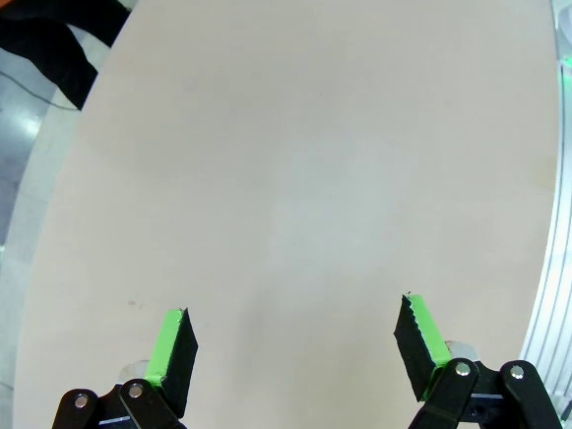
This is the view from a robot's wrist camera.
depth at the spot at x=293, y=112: 0.39 m
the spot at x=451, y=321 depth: 0.33 m
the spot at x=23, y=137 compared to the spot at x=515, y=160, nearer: the spot at x=515, y=160
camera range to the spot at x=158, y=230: 0.38 m
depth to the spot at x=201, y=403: 0.34 m
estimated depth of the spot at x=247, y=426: 0.34 m
